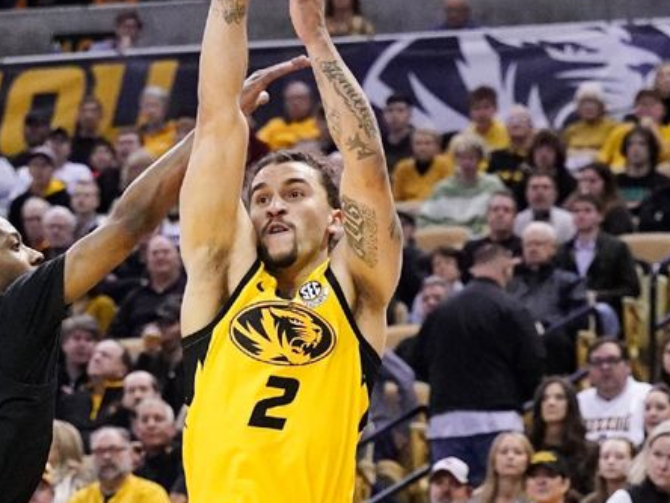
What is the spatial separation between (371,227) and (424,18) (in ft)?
46.9

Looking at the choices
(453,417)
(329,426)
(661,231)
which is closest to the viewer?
(329,426)

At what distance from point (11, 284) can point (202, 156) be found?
2.13 ft

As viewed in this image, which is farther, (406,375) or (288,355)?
(406,375)

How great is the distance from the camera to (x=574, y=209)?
1475 cm

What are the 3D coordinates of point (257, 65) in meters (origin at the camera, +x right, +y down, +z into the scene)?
(-0.60, -1.42, 18.30)

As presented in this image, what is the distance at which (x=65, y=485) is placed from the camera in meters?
12.8

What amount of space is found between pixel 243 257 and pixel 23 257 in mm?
687

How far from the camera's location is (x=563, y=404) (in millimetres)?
12355

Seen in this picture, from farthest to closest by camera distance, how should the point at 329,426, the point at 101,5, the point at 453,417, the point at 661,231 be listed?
the point at 101,5 > the point at 661,231 > the point at 453,417 > the point at 329,426

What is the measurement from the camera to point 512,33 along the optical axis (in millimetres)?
18383

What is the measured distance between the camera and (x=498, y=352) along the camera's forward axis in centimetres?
1289

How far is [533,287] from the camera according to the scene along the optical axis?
47.2ft

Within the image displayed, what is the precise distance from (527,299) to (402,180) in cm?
276

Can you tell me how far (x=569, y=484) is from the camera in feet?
40.0

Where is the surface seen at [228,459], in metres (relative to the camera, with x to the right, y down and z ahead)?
(-0.28, 0.56, 6.35)

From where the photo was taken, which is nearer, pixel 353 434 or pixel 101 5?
pixel 353 434

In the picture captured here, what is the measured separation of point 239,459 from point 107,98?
13337 millimetres

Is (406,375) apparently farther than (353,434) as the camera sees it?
Yes

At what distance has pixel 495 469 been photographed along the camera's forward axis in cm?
1206

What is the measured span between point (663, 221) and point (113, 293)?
11.9ft

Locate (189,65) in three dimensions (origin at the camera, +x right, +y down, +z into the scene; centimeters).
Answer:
(-116, -148, 1906)

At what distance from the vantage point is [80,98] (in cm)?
1967
